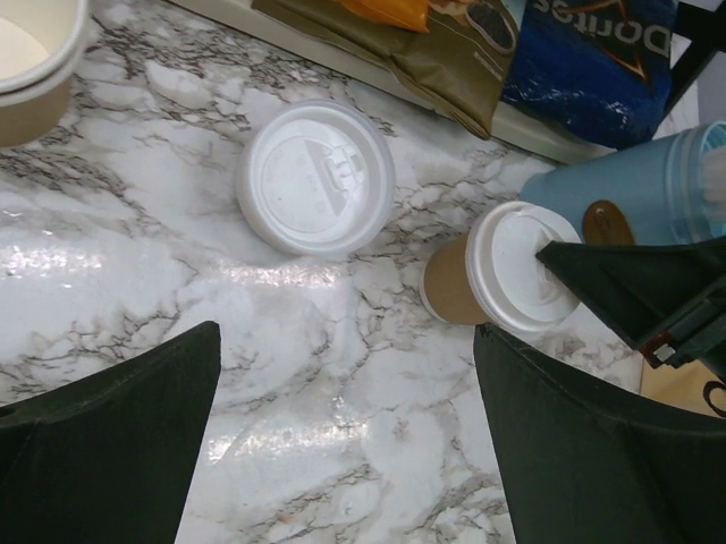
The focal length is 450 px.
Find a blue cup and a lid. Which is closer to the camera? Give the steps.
Blue cup: at (651, 180), depth ≈ 34.2 cm
Lid: at (515, 289), depth ≈ 27.9 cm
Depths: 27.9 < 34.2
Answer: lid
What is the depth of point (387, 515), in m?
0.34
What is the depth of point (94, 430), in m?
0.08
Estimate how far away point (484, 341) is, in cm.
13.8
